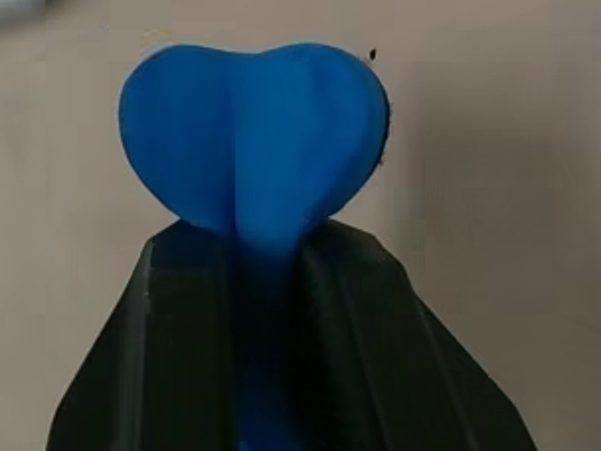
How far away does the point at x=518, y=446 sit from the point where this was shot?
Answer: 69 mm
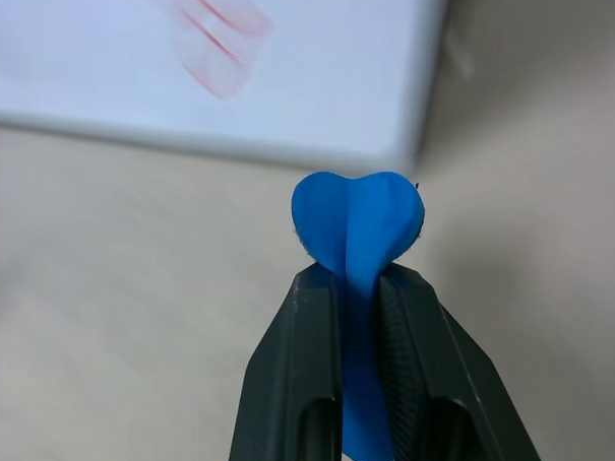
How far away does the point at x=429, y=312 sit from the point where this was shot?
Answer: 71 mm
